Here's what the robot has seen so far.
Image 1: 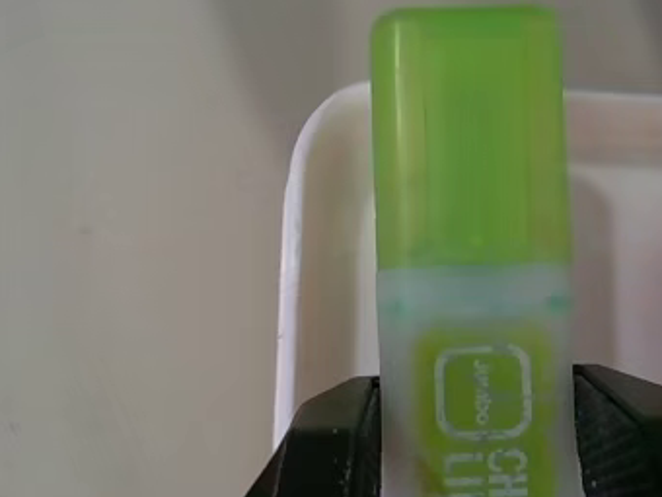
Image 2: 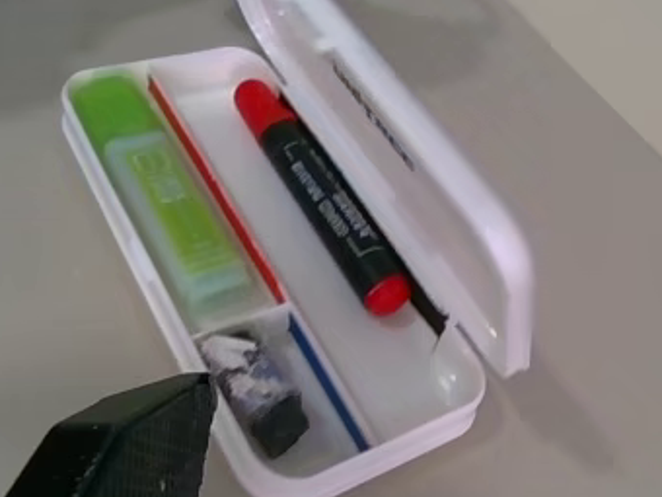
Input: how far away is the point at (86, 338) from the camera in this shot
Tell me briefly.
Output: 9.6 in from the camera.
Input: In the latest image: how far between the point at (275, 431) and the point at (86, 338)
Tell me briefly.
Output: About 2.7 in, straight-line.
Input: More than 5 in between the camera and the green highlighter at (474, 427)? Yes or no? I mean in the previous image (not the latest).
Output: no
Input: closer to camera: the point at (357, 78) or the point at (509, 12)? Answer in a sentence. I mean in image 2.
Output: The point at (357, 78) is the nearer one.
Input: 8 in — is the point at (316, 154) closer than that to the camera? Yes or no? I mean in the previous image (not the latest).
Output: yes
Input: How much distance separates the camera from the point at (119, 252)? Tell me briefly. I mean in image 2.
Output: About 10.6 in.
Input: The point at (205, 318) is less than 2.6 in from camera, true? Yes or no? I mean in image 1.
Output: no
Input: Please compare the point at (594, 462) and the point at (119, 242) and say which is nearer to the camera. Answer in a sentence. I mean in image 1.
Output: The closer one is the point at (594, 462).
